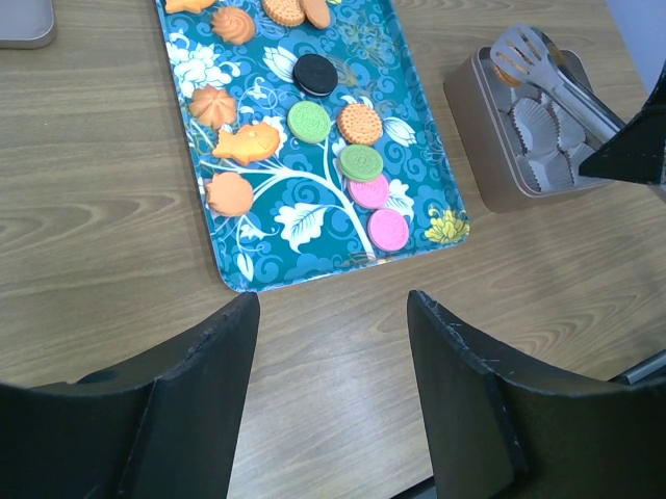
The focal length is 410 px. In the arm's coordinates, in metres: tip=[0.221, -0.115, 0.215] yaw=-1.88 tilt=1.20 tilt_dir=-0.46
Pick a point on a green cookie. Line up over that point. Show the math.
Green cookie: pixel (308, 120)
Where the gripper would land: (247, 341)
Error right in the picture ≈ 0.046 m
Error up in the picture ≈ 0.215 m
Picture right, in the arm's axes = (cos(yaw), sin(yaw)) = (cos(-1.88), sin(-1.88)) = (-0.304, -0.953)
Picture up, in the arm's axes = (-sin(yaw), cos(yaw)) = (0.953, -0.304)
Move = error right * picture right + error up * picture up = 0.046 * (-0.304, -0.953) + 0.215 * (0.953, -0.304) = (0.191, -0.109) m
Target = tip + move = (0.221, -0.115) + (0.191, -0.109) = (0.412, -0.224) m
Length of the move = sqrt(0.191^2 + (-0.109)^2) = 0.220 m
Lined up already (within 0.02 m)? 0.220 >= 0.02, so no
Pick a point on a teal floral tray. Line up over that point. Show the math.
Teal floral tray: pixel (302, 233)
Where the gripper would land: (247, 341)
Error right in the picture ≈ 0.044 m
Error up in the picture ≈ 0.099 m
Picture right, in the arm's axes = (cos(yaw), sin(yaw)) = (cos(-1.88), sin(-1.88)) = (-0.304, -0.953)
Picture up, in the arm's axes = (-sin(yaw), cos(yaw)) = (0.953, -0.304)
Move = error right * picture right + error up * picture up = 0.044 * (-0.304, -0.953) + 0.099 * (0.953, -0.304) = (0.081, -0.072) m
Target = tip + move = (0.221, -0.115) + (0.081, -0.072) = (0.302, -0.187) m
Length of the move = sqrt(0.081^2 + (-0.072)^2) = 0.108 m
Lined up already (within 0.02 m)? 0.108 >= 0.02, so no
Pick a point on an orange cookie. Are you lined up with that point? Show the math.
Orange cookie: pixel (230, 197)
Where the gripper would land: (247, 341)
Error right in the picture ≈ -0.024 m
Error up in the picture ≈ 0.118 m
Picture right, in the arm's axes = (cos(yaw), sin(yaw)) = (cos(-1.88), sin(-1.88)) = (-0.304, -0.953)
Picture up, in the arm's axes = (-sin(yaw), cos(yaw)) = (0.953, -0.304)
Move = error right * picture right + error up * picture up = -0.024 * (-0.304, -0.953) + 0.118 * (0.953, -0.304) = (0.120, -0.013) m
Target = tip + move = (0.221, -0.115) + (0.120, -0.013) = (0.341, -0.128) m
Length of the move = sqrt(0.120^2 + (-0.013)^2) = 0.121 m
Lined up (within 0.02 m)? 0.121 >= 0.02, so no
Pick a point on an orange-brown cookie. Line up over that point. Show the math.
Orange-brown cookie: pixel (359, 124)
Where the gripper would land: (247, 341)
Error right in the picture ≈ 0.100 m
Error up in the picture ≈ 0.221 m
Picture right, in the arm's axes = (cos(yaw), sin(yaw)) = (cos(-1.88), sin(-1.88)) = (-0.304, -0.953)
Picture up, in the arm's axes = (-sin(yaw), cos(yaw)) = (0.953, -0.304)
Move = error right * picture right + error up * picture up = 0.100 * (-0.304, -0.953) + 0.221 * (0.953, -0.304) = (0.180, -0.162) m
Target = tip + move = (0.221, -0.115) + (0.180, -0.162) = (0.401, -0.277) m
Length of the move = sqrt(0.180^2 + (-0.162)^2) = 0.242 m
Lined up already (within 0.02 m)? 0.242 >= 0.02, so no
